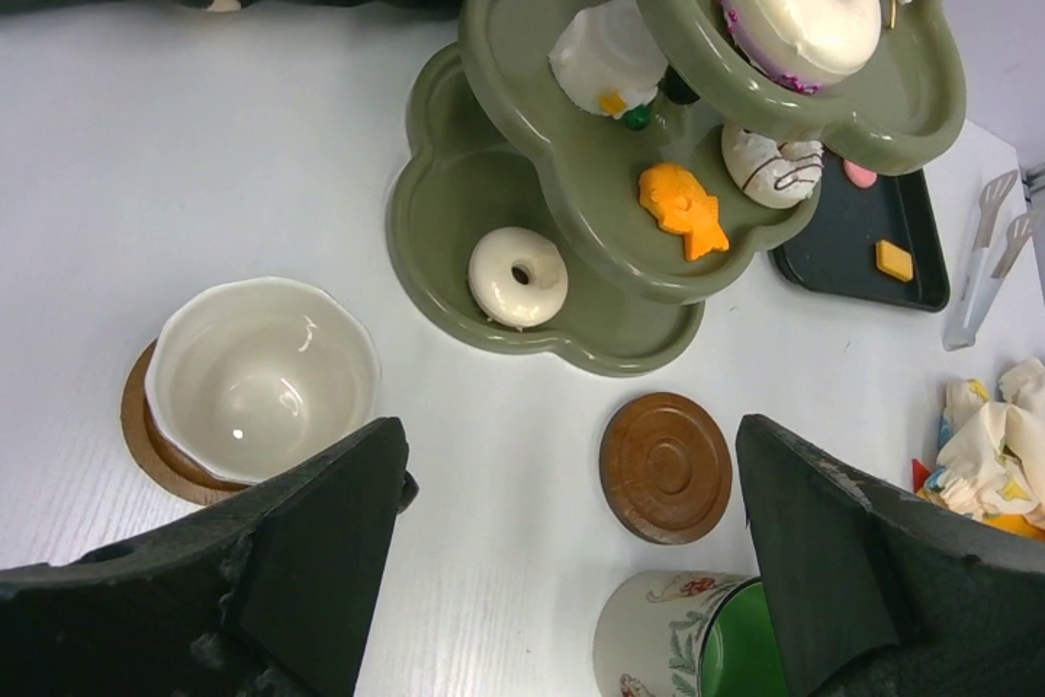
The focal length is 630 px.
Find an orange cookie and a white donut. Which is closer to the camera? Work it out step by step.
Orange cookie: at (684, 208), depth ≈ 33.7 cm
White donut: at (517, 278), depth ≈ 42.6 cm
Comparison: 33.7 < 42.6
Closer to the camera: orange cookie
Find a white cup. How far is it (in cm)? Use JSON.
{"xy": [259, 375], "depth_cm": 33.8}
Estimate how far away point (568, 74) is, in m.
0.328
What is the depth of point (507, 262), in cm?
40.9
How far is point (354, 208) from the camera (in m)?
0.407
